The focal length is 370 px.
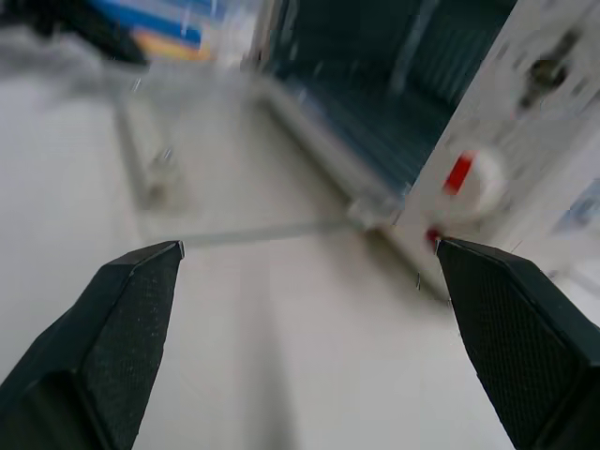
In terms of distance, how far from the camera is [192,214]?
0.254 m

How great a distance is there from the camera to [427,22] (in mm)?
465

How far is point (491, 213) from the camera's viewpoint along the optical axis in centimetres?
18.8

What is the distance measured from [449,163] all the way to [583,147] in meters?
0.062

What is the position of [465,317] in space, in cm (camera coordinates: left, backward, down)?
(-4.0, -8.7, 2.2)

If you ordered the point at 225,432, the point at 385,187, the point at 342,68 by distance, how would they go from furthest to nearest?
1. the point at 342,68
2. the point at 385,187
3. the point at 225,432

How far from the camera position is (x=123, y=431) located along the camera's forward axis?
0.215ft

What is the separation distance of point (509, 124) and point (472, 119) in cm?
2.1

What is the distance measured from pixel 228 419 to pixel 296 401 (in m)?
0.032

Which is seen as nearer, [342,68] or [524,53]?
[524,53]

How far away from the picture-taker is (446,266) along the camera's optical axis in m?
0.098

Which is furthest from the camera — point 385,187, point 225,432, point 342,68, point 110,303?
point 342,68

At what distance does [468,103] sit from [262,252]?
149 millimetres

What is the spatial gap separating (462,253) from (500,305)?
18 millimetres

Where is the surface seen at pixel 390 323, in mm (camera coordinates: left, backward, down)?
(-56, -218, 59)

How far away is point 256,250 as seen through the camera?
9.48 inches

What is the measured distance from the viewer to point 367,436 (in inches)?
6.34

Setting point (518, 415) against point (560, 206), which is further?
point (560, 206)

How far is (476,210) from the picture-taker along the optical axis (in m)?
0.187

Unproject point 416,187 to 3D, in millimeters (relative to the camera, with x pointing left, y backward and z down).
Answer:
(-75, -230, -23)

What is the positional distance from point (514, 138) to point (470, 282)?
129mm

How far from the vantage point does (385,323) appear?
0.217 m

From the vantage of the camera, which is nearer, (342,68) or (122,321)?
(122,321)
